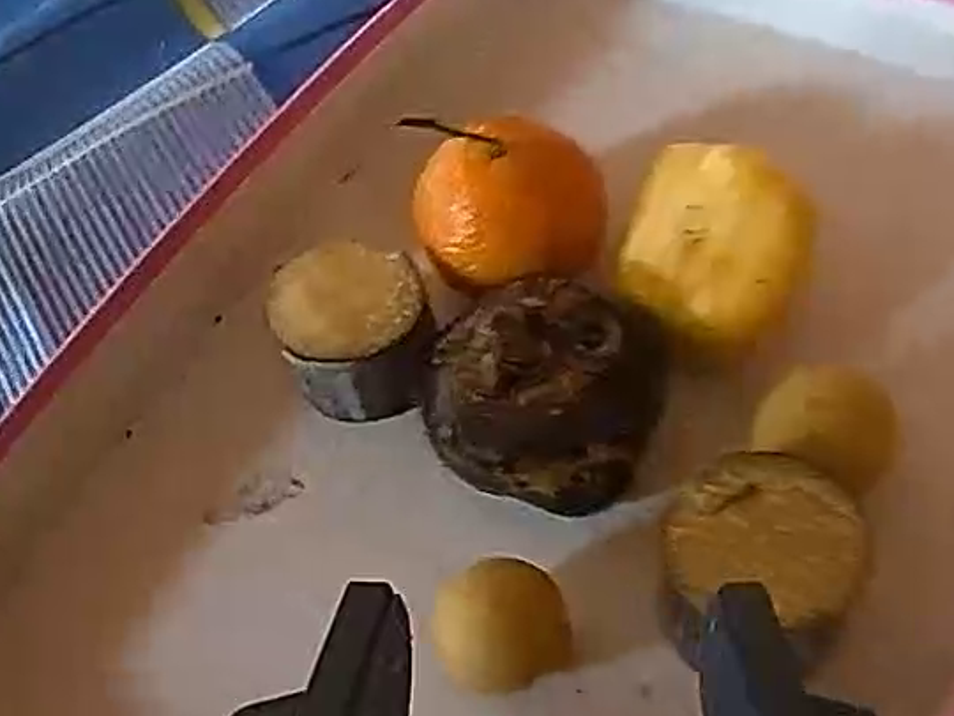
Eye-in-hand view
If the image were flipped so that left becomes right, which side of the small round tan-yellow fruit at (x=502, y=632) would the small yellow fruit at (x=718, y=241) be on, right or left?
left
Suppose the image is cut down the middle and the two halves trade places. Would the small yellow fruit at (x=718, y=241) then sit in the right-hand half?
no
Is this statement true or false: the small round tan-yellow fruit at (x=502, y=632) is larger than the dark fruit at (x=541, y=409) in real life?
false
If you wanted to hide one of these under the other, which would go underneath, the small round tan-yellow fruit at (x=502, y=632) or the dark fruit at (x=541, y=409)?
the small round tan-yellow fruit
